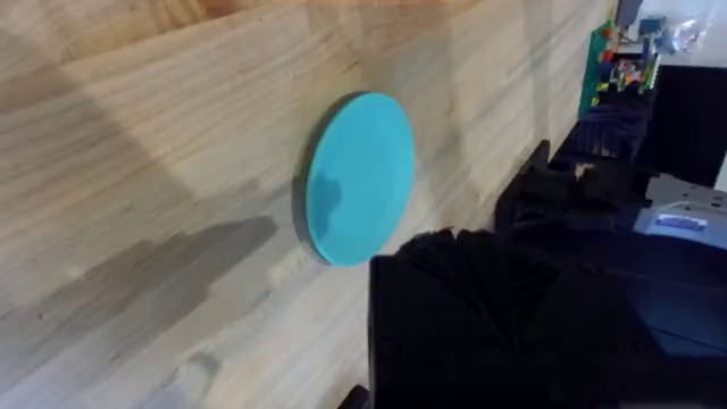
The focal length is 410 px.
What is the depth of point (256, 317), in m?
0.232
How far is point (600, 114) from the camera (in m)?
1.567
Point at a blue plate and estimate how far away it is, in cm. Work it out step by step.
Position in the image: (361, 166)
Edges: (334, 263), (385, 96)
Size in pixels = √((385 − 334)² + (263 − 96)²) = 175 px
True size ≈ 11.3 cm
Distance from the camera = focal length × true size ÷ size in pixels = 410 × 11.3 ÷ 175 = 26.5 cm
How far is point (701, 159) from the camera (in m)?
1.881
